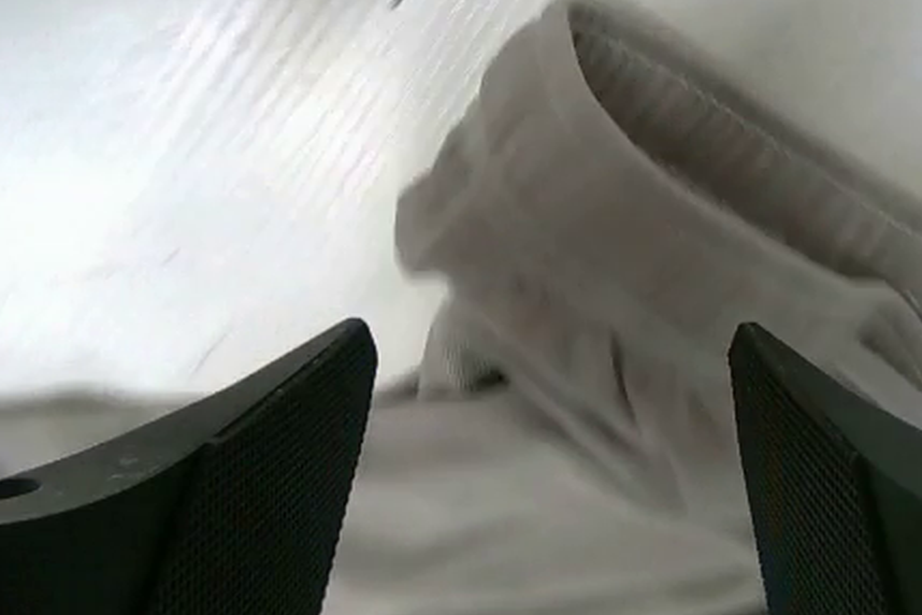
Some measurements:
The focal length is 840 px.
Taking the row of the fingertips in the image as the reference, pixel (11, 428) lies below it.
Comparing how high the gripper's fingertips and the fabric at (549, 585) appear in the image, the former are higher.
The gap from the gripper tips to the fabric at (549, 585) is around 11.8 centimeters.
